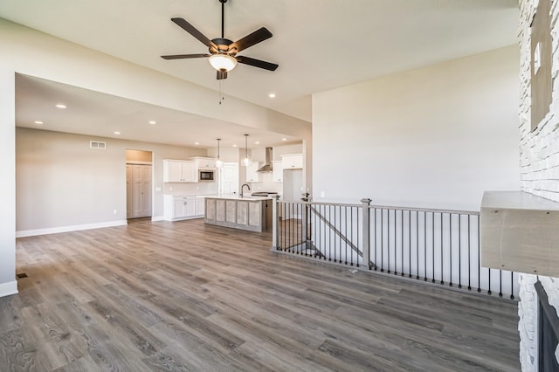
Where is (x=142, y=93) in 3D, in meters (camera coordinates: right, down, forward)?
(-2.35, -1.59, 4.47)

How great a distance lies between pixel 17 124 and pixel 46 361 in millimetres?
6697

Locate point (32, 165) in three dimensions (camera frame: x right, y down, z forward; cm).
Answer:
(-643, -53, 677)

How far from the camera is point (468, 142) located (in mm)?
3783

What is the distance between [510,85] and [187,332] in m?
4.96

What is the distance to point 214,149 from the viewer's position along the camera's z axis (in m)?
10.8

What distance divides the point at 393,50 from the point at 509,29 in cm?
128

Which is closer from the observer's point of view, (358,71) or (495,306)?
(495,306)

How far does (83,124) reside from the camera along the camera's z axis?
6230mm

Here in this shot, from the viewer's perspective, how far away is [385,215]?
447 cm

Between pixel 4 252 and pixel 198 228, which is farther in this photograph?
pixel 198 228

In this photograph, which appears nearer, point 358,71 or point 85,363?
point 85,363

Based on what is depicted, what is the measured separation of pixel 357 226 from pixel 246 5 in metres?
3.72

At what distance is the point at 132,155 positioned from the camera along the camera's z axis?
10164 mm

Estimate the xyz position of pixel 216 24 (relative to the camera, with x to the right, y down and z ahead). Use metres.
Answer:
(-0.75, -1.90, 3.06)

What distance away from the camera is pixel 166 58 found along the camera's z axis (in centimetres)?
298

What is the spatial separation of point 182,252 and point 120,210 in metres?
4.63

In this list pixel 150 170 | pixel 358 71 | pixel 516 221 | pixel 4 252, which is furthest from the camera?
pixel 150 170

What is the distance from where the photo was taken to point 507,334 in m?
2.40

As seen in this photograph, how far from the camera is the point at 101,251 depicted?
5.24m

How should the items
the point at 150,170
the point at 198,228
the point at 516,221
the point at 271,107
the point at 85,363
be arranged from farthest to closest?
the point at 150,170 > the point at 198,228 > the point at 271,107 > the point at 85,363 > the point at 516,221

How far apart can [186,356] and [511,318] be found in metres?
3.18

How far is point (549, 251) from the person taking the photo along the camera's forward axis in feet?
2.36
